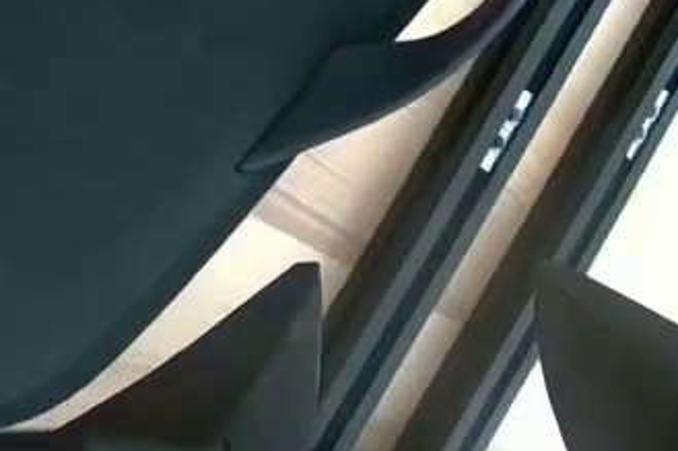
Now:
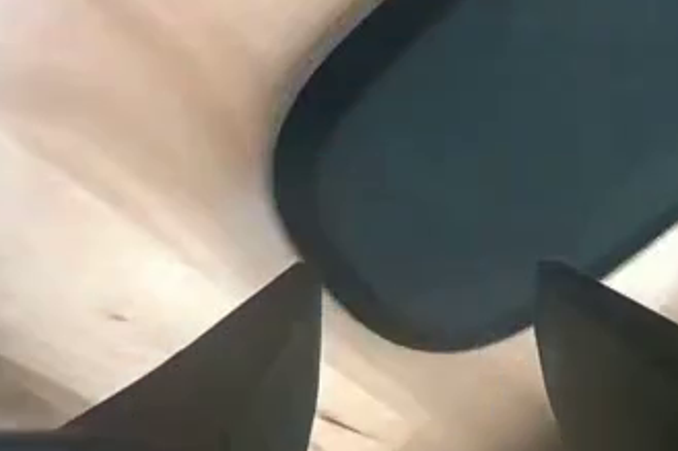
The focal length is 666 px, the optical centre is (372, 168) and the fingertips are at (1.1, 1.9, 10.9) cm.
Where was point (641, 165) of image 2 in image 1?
[159, 200]
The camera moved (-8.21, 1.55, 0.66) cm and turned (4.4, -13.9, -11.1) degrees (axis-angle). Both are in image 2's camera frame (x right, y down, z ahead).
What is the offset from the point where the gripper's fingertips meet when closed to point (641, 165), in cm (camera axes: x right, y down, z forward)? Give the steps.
In image 1: (159, 200)
Lens distortion: small
Corrected for the turn = (159, 200) rotated by (-4.4, 13.9, 11.1) degrees = (319, 224)
Parallax in x = 319 − 641 = -322 px
Pixels from centre = 319 − 372 = -53 px
Depth = (focal length × move right − pixels from centre × move ahead) ÷ parallax = (666 × (-8.21) − (-53) × 0.66) ÷ (-322) = (-5467.86 − (-34.98)) ÷ (-322) = -5432.88 ÷ (-322) = 16.9 cm
Right of the camera = (x − centre x) × depth ÷ focal length = (641 − 372) × 16.9 ÷ 666 = 6.8 cm
Down from the camera = (y − centre y) × depth ÷ focal length = (165 − 168) × 16.9 ÷ 666 = -0.1 cm
From the fingertips = (right, down, depth) − fingertips = (6.8, -0.1, 16.9) − (1.1, 1.9, 10.9) = (5.7, -2.0, 6.0) cm
Between the fingers? no
